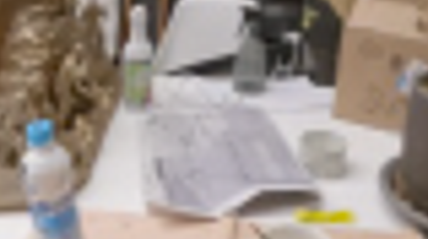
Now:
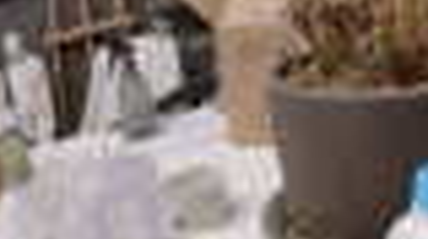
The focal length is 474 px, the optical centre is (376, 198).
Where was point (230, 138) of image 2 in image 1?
[331, 111]
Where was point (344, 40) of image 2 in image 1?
out of view
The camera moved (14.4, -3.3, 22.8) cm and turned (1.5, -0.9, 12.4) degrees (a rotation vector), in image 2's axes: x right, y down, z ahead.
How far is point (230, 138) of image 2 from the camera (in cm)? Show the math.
Same point in image 1: (331, 111)
Lens distortion: too large to triangulate
Estimated depth ≈ 80.6 cm
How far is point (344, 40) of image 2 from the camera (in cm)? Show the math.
Same point in image 1: out of view, so can't triangulate
Estimated depth ≈ 45.0 cm
